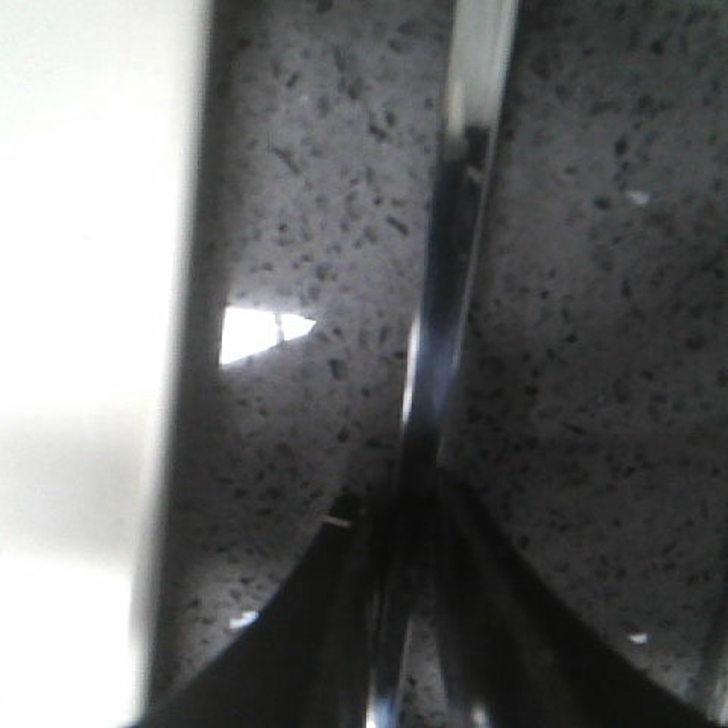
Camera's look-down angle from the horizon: 75 deg
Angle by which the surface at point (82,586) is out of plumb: 88 deg
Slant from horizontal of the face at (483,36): 4 deg
